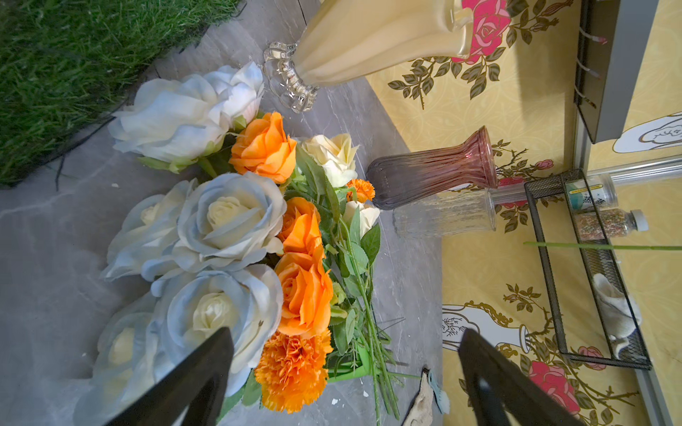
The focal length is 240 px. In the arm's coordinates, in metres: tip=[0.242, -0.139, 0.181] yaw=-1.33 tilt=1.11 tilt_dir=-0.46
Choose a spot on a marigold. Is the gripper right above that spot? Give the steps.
Marigold: pixel (292, 376)
Where the gripper would land: (232, 320)
Error right in the picture ≈ 0.076 m
Error up in the picture ≈ -0.053 m
Picture right, in the arm's axes = (cos(yaw), sin(yaw)) = (cos(-1.33), sin(-1.33)) = (0.238, -0.971)
Picture up, in the arm's axes = (-sin(yaw), cos(yaw)) = (0.971, 0.238)
Move = error right * picture right + error up * picture up = 0.076 * (0.238, -0.971) + (-0.053) * (0.971, 0.238) = (-0.033, -0.086) m
Target = tip + move = (0.242, -0.139) + (-0.033, -0.086) = (0.209, -0.225) m
Distance to move = sqrt((-0.033)^2 + (-0.086)^2) = 0.092 m
Lined up (within 0.02 m)? 0.092 >= 0.02, so no
